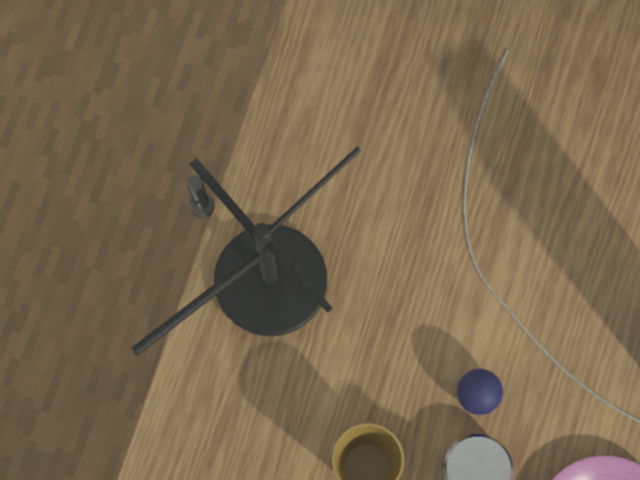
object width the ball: 0.05 m
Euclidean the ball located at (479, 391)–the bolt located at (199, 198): 0.41 m
